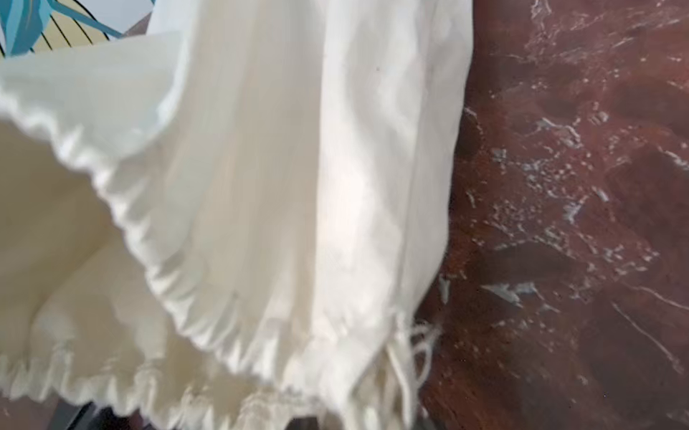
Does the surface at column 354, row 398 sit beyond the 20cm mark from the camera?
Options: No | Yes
No
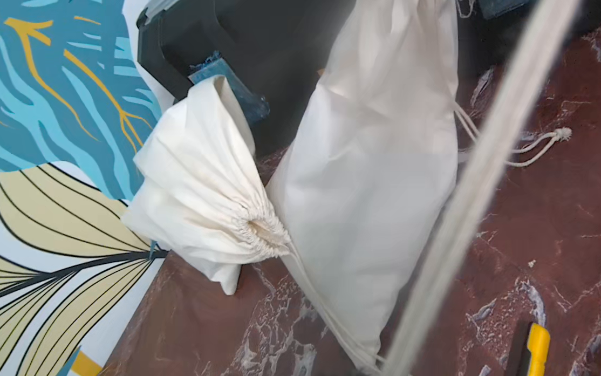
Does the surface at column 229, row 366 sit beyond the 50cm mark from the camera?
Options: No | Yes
No
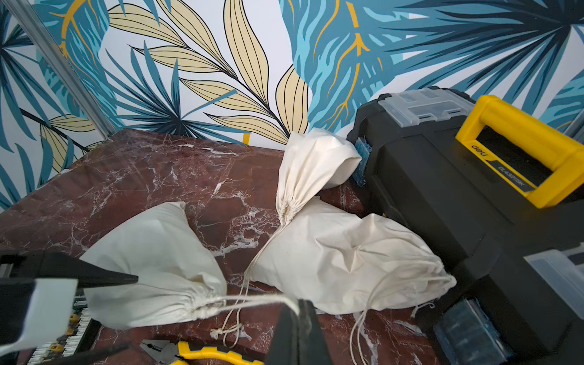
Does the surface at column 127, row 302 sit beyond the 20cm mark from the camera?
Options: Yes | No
Yes
